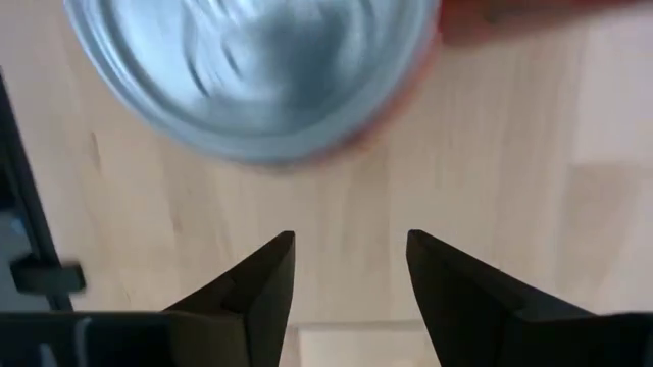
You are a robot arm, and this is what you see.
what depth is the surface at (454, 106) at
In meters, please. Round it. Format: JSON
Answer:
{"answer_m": 0.21}
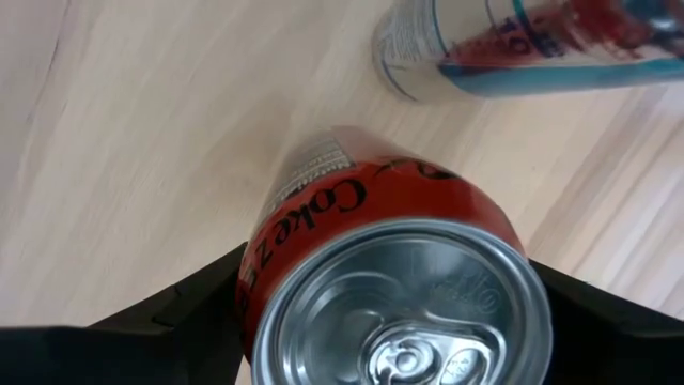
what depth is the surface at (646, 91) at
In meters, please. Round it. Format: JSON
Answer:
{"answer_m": 0.24}
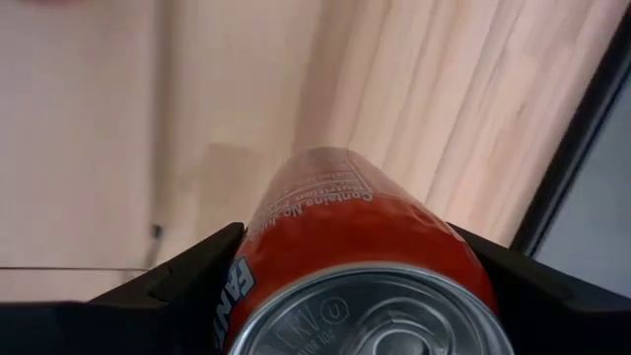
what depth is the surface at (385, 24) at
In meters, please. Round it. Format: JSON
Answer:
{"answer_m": 0.25}
